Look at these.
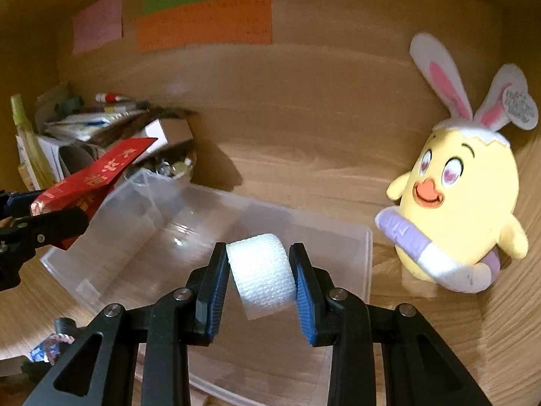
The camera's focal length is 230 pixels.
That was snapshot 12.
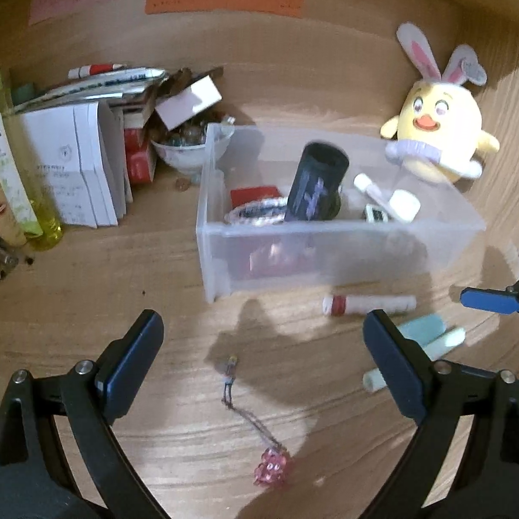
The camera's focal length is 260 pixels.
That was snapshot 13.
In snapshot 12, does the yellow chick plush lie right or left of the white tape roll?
Right
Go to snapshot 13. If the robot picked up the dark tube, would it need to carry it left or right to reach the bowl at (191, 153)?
Left
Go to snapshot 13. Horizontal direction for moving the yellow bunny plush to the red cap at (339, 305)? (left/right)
Left
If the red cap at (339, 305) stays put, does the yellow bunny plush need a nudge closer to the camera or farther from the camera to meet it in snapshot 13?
Closer
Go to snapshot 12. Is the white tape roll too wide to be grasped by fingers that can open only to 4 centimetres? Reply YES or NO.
NO
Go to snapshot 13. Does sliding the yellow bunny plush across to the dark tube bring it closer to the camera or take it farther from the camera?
Closer
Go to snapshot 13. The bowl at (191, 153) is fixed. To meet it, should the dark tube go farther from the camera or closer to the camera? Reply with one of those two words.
Farther
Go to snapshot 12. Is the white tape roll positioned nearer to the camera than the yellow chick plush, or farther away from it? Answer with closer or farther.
Closer
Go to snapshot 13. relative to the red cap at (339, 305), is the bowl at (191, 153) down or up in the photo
Up
